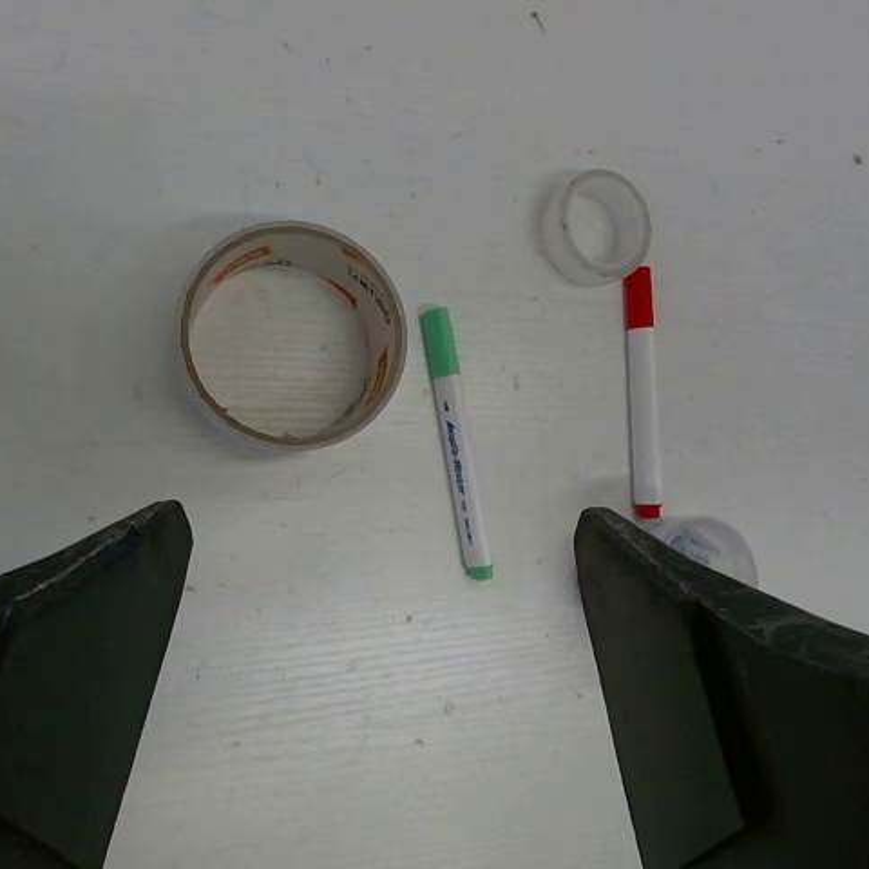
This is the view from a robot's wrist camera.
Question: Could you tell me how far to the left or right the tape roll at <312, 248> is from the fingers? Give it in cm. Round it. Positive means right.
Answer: -3

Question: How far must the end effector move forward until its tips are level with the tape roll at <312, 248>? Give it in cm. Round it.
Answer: 15

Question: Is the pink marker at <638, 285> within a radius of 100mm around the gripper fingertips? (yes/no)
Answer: No.

